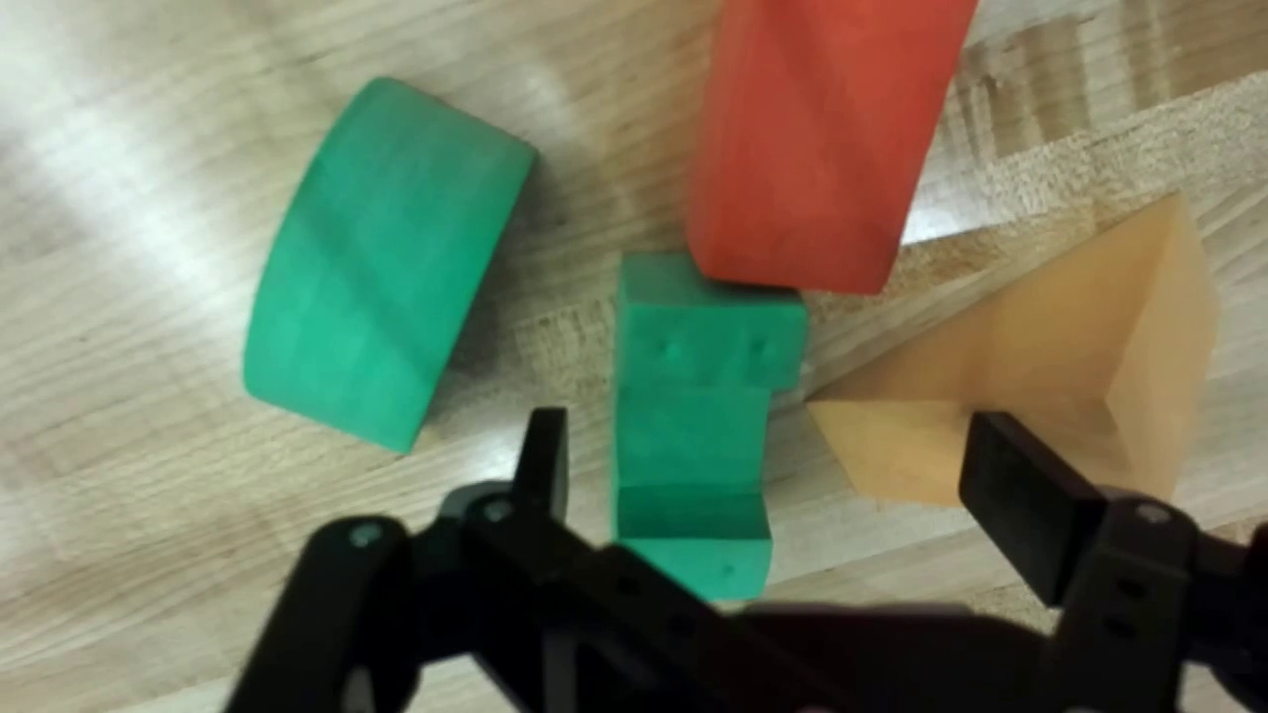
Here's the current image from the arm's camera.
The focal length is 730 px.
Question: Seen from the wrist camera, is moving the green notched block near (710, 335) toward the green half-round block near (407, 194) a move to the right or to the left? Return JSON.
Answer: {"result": "left"}

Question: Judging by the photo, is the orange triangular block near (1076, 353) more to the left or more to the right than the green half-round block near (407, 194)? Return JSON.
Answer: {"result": "right"}

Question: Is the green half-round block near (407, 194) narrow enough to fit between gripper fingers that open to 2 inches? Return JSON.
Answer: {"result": true}

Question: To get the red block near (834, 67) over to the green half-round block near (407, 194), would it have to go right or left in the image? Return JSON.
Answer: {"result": "left"}

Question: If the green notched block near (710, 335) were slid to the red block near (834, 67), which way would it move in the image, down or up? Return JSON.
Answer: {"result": "up"}

